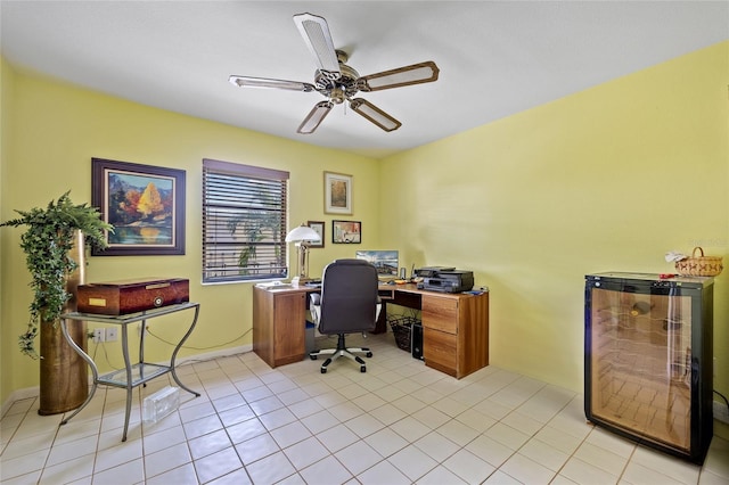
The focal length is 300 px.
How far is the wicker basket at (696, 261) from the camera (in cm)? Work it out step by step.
Edges: (674, 264), (723, 266)
Actual size ≈ 29.4 cm
Apparent size = √((723 - 674)² + (266 - 264)²) = 49 px
Depth = focal length · actual size / apparent size = 300 · 29.4 / 49 = 180.0 cm
